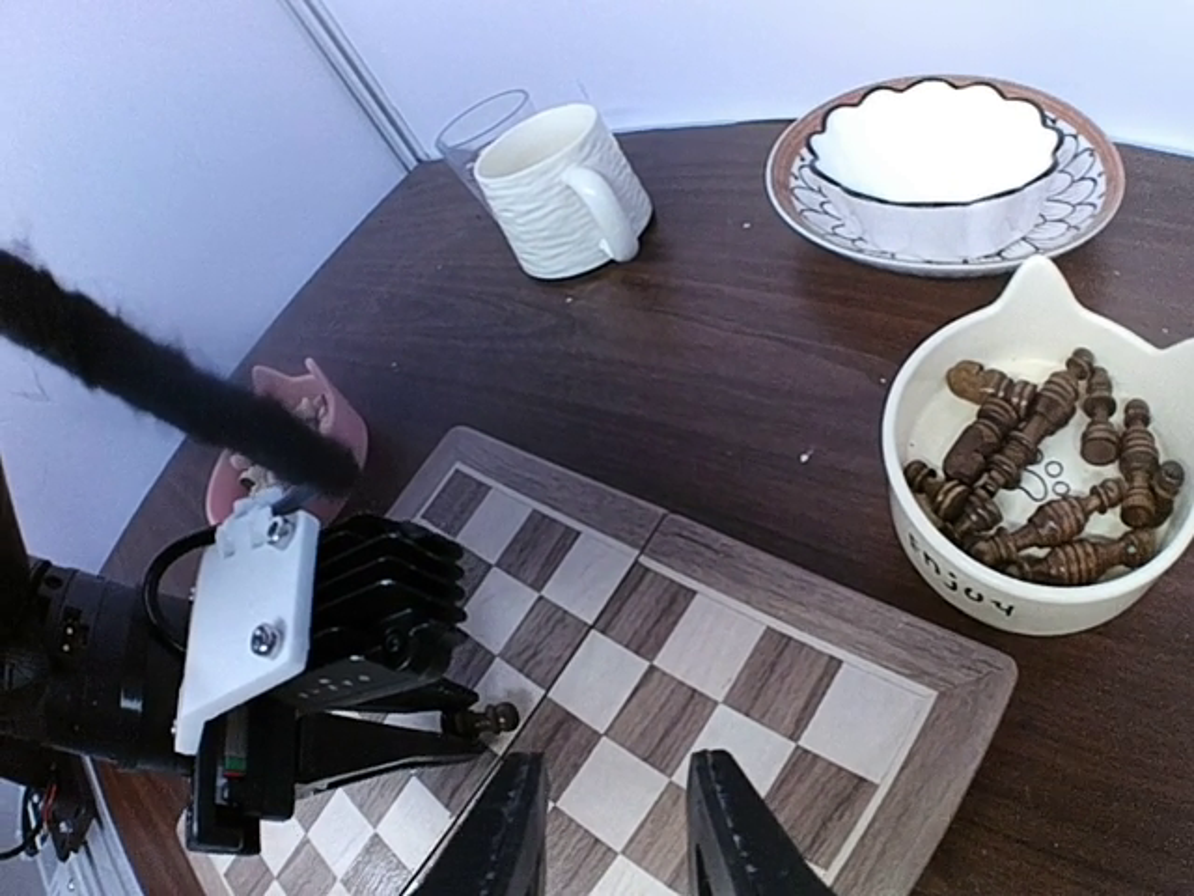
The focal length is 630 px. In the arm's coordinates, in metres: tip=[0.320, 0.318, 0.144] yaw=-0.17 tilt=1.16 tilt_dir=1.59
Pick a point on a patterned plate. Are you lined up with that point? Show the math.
Patterned plate: at (1088, 182)
Spot straight below the gripper: (773, 828)
Error right in the image ≈ 0.239 m
Error up in the image ≈ 0.250 m
Image right, in the arm's axes = (cos(yaw), sin(yaw)) = (cos(-0.17), sin(-0.17)) = (0.986, -0.169)
Image up, in the arm's axes = (-sin(yaw), cos(yaw)) = (0.169, 0.986)
Move = error right × image right + error up × image up = 0.239 × (0.986, -0.169) + 0.250 × (0.169, 0.986) = (0.278, 0.206) m
New position = tip + move = (0.320, 0.318) + (0.278, 0.206) = (0.598, 0.524) m
Length of the move = √(0.278² + 0.206²) = 0.346 m
Lined up (within 0.02 m)? 0.346 ≥ 0.02, so no
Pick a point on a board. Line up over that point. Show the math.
Board: at (644, 639)
Spot straight below the gripper: (773, 828)
Error right in the image ≈ -0.034 m
Error up in the image ≈ 0.070 m
Image right, in the arm's axes = (cos(yaw), sin(yaw)) = (cos(-0.17), sin(-0.17)) = (0.986, -0.169)
Image up, in the arm's axes = (-sin(yaw), cos(yaw)) = (0.169, 0.986)
Move = error right × image right + error up × image up = -0.034 × (0.986, -0.169) + 0.070 × (0.169, 0.986) = (-0.022, 0.075) m
New position = tip + move = (0.320, 0.318) + (-0.022, 0.075) = (0.298, 0.393) m
Length of the move = √((-0.022)² + 0.075²) = 0.078 m
Lined up before moving (within 0.02 m)? 0.078 ≥ 0.02, so no
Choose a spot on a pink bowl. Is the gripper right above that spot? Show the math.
Pink bowl: at (342, 420)
Spot straight below the gripper: (773, 828)
Error right in the image ≈ -0.226 m
Error up in the image ≈ 0.240 m
Image right, in the arm's axes = (cos(yaw), sin(yaw)) = (cos(-0.17), sin(-0.17)) = (0.986, -0.169)
Image up, in the arm's axes = (-sin(yaw), cos(yaw)) = (0.169, 0.986)
Move = error right × image right + error up × image up = -0.226 × (0.986, -0.169) + 0.240 × (0.169, 0.986) = (-0.182, 0.275) m
New position = tip + move = (0.320, 0.318) + (-0.182, 0.275) = (0.138, 0.593) m
Length of the move = √((-0.182)² + 0.275²) = 0.330 m
Lined up (within 0.02 m)? 0.330 ≥ 0.02, so no
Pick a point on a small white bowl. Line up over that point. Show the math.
Small white bowl: at (935, 167)
Spot straight below the gripper: (773, 828)
Error right in the image ≈ 0.164 m
Error up in the image ≈ 0.304 m
Image right, in the arm's axes = (cos(yaw), sin(yaw)) = (cos(-0.17), sin(-0.17)) = (0.986, -0.169)
Image up, in the arm's axes = (-sin(yaw), cos(yaw)) = (0.169, 0.986)
Move = error right × image right + error up × image up = 0.164 × (0.986, -0.169) + 0.304 × (0.169, 0.986) = (0.213, 0.272) m
New position = tip + move = (0.320, 0.318) + (0.213, 0.272) = (0.533, 0.590) m
Length of the move = √(0.213² + 0.272²) = 0.345 m
Lined up before moving (within 0.02 m)? 0.345 ≥ 0.02, so no
